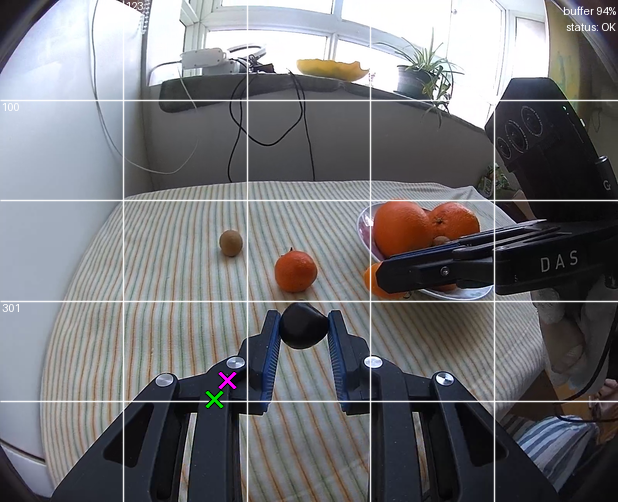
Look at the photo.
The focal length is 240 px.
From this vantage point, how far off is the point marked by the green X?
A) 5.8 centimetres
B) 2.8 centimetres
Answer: A
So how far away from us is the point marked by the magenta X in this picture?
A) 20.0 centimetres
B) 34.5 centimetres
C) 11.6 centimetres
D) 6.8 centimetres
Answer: D
